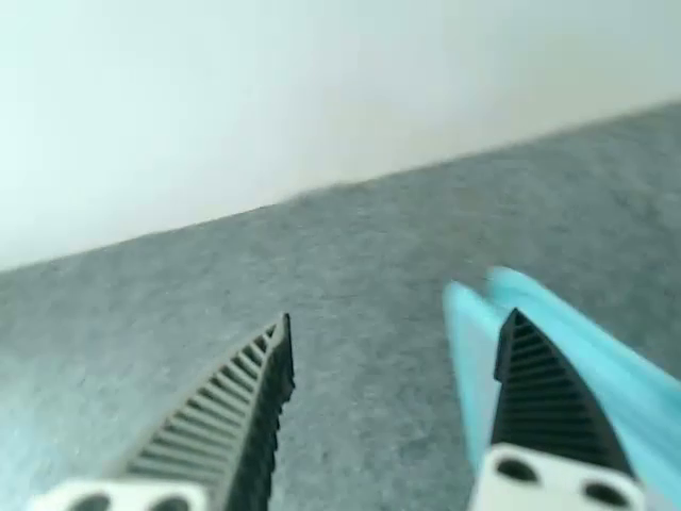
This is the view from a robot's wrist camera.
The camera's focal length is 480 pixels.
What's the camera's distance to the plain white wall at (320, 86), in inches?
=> 14.2 in
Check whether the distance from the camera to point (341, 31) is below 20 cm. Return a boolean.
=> false
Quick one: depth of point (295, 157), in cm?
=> 40.0 cm
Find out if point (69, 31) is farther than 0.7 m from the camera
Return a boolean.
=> false
